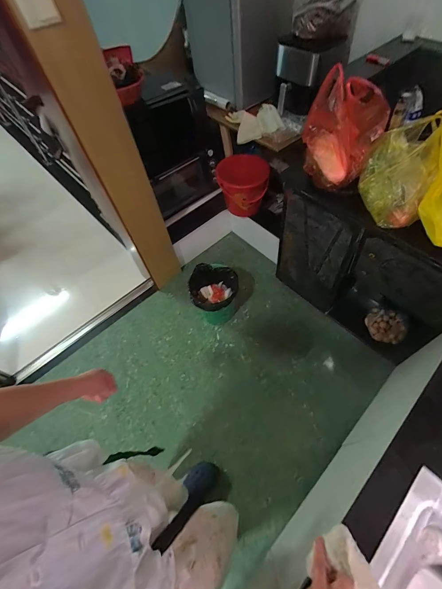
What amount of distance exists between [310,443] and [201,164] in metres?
1.507

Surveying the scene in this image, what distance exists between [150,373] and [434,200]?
1391 millimetres

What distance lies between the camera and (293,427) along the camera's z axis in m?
1.297

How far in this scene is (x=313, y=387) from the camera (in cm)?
138.1

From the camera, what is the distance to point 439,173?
2.570ft

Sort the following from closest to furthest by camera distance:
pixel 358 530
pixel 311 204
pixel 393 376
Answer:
pixel 358 530, pixel 311 204, pixel 393 376

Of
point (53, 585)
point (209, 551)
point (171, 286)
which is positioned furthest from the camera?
point (171, 286)

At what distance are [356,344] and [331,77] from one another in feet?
3.682

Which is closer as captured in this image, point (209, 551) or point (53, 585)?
point (53, 585)

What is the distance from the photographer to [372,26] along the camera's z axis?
1.088 meters

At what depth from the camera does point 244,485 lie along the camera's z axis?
120.5 cm

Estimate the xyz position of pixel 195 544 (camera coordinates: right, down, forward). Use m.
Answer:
(-0.045, 0.483, 0.579)

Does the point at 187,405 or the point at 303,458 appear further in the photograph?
the point at 187,405

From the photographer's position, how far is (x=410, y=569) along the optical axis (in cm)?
49.1

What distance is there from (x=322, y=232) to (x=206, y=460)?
1.098m

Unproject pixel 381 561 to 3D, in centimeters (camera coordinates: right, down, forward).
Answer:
(28.1, 46.1, 49.4)

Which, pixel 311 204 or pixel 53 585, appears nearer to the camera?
pixel 53 585

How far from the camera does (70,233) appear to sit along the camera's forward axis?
2.098 metres

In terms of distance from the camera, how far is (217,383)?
1.444 m

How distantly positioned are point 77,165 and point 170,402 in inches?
68.55

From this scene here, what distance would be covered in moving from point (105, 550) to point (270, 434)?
1138 millimetres

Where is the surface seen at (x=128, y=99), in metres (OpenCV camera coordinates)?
(-0.404, -0.871, 1.250)

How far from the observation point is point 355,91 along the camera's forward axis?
0.729m
